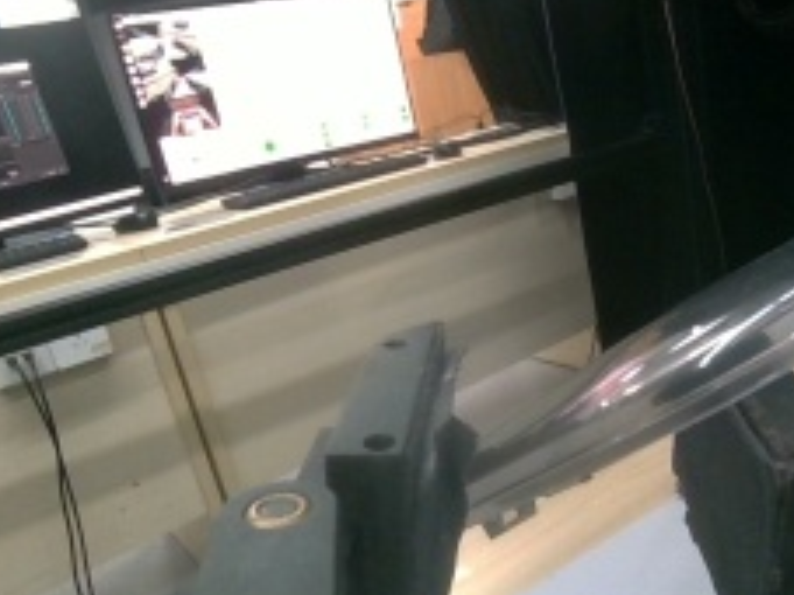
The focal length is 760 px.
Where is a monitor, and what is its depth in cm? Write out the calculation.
Location: (264, 78)
Opposite edges: (136, 108), (400, 56)
Span in the image = √((400 - 136)² + (108 - 56)²) = 269 px
Real span ≈ 58.0 cm
Depth = focal length · real span / span in the image = 760 · 58.0 / 269 = 163.9 cm
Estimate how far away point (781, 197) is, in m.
1.418
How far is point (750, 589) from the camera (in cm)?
8.1
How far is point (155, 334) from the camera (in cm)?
125.9
